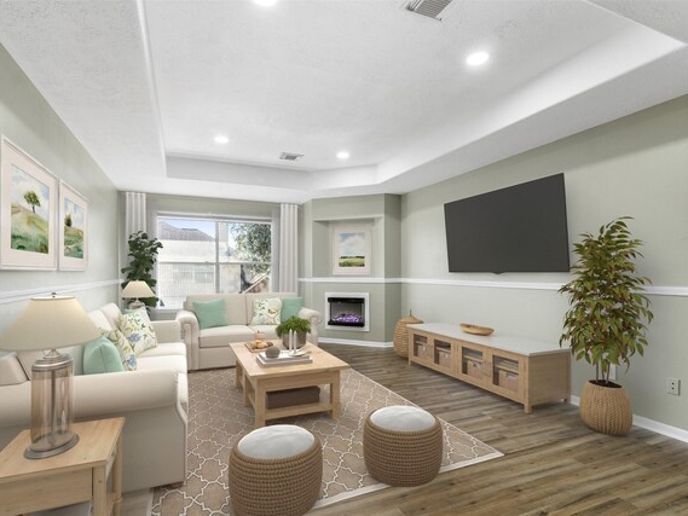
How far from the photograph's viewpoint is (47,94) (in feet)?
8.48

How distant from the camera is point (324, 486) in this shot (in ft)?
7.17

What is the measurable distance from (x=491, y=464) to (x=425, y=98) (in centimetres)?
299

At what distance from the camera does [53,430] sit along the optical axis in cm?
166

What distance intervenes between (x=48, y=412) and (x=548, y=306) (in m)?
3.95

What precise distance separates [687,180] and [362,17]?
2.60 meters

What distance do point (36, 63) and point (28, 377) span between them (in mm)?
1759

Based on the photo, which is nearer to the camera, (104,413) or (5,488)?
(5,488)

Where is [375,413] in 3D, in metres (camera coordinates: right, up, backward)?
(0.20, -0.98, -2.40)

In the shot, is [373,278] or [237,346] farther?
[373,278]

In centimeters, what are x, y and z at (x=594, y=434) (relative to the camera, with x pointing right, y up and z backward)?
(187, -132, -285)

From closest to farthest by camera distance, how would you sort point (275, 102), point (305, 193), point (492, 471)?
point (492, 471), point (275, 102), point (305, 193)

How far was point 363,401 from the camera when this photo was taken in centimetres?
357

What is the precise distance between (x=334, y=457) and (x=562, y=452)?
5.07ft

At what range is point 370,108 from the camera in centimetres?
372

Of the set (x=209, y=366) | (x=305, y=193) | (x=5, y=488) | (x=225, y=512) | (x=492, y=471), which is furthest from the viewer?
(x=305, y=193)

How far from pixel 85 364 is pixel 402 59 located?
2.96 meters

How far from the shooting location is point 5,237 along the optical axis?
2.04 meters

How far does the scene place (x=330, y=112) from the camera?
12.6 ft

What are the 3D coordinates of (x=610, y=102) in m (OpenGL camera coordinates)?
(2.02, 1.19, -2.89)

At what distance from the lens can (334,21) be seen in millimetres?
2414

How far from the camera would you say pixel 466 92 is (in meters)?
3.37

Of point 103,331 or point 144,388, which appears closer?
point 144,388
